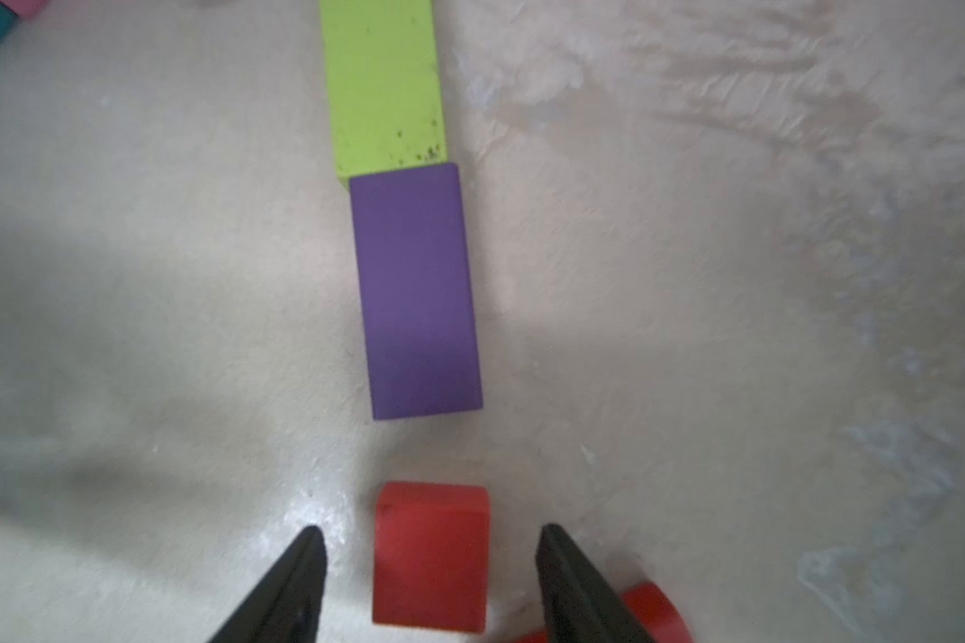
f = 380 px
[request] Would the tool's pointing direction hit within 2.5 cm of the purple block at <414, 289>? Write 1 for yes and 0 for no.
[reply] 0
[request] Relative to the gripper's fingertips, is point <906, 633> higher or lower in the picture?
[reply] Lower.
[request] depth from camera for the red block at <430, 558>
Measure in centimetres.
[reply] 9.9 cm.
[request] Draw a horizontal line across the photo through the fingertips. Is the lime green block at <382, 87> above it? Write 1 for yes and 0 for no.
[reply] 1.
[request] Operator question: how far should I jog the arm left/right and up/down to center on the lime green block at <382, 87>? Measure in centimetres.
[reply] Left: 1.4 cm, then up: 9.8 cm.
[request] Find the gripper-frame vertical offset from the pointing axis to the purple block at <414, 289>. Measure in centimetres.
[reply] Up: 5.4 cm.
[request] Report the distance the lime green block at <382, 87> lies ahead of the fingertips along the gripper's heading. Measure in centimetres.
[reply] 5.4 cm.
